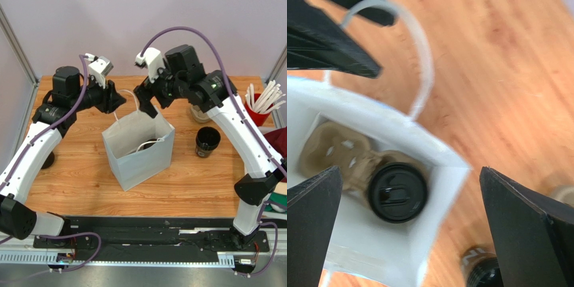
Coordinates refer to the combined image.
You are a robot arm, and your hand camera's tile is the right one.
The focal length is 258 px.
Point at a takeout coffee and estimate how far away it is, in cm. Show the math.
Position in the image: (398, 192)
Endpoints: (384, 220), (410, 164)
Apparent size = √((410 - 384)² + (220 - 164)²) = 62 px
Physical size ≈ 8.7 cm
Depth = focal length × physical size / apparent size = 258 × 8.7 / 62 = 36.2 cm
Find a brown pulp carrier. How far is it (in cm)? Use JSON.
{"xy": [334, 153], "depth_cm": 43.2}
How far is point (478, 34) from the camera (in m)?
0.503
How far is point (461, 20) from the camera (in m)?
0.502
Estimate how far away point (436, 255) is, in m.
0.474
